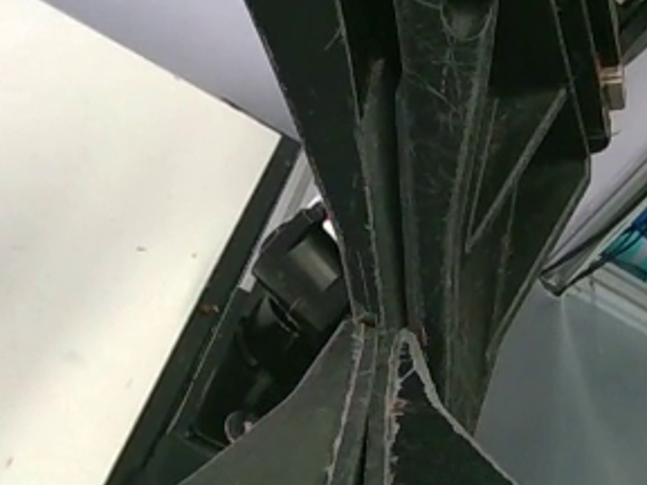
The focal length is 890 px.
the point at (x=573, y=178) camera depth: 19.2 centimetres
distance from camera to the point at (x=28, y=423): 57.2 centimetres
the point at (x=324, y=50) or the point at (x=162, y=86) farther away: the point at (x=162, y=86)
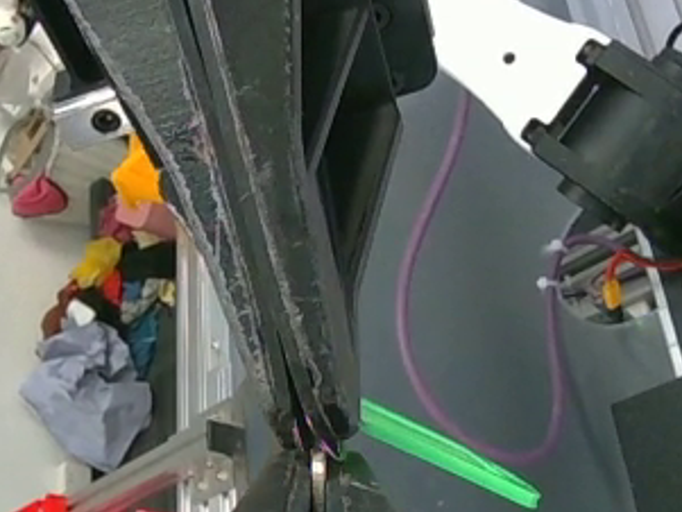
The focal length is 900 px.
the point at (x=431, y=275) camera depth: 70.3 centimetres
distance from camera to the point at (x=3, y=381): 236.7 centimetres
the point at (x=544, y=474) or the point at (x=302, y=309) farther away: the point at (x=544, y=474)
